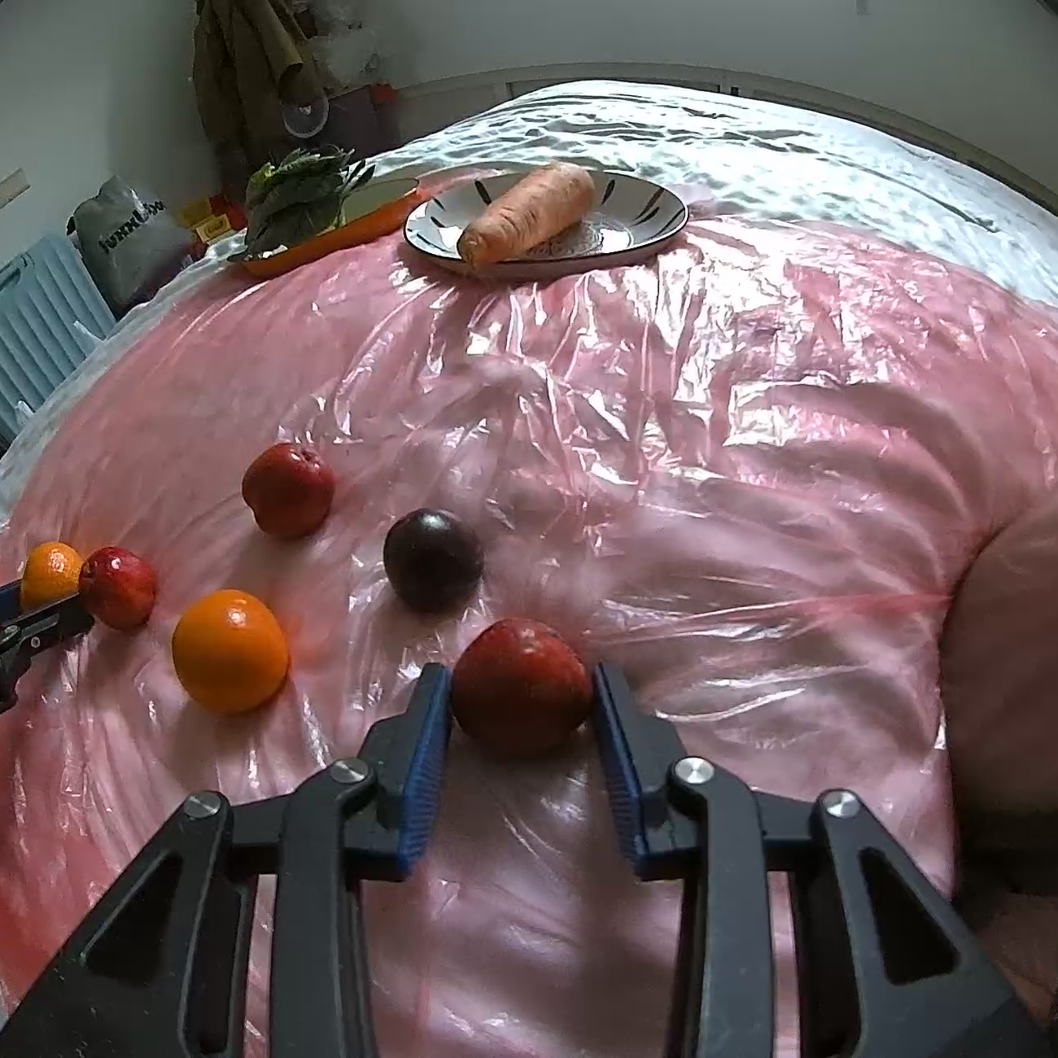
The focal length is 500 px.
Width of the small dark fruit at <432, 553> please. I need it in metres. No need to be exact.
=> 0.03 m
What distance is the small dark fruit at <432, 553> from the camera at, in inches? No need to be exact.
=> 5 in
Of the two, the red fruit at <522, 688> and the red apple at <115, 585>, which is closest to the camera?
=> The red fruit
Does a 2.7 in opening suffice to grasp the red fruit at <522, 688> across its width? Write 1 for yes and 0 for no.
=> 1
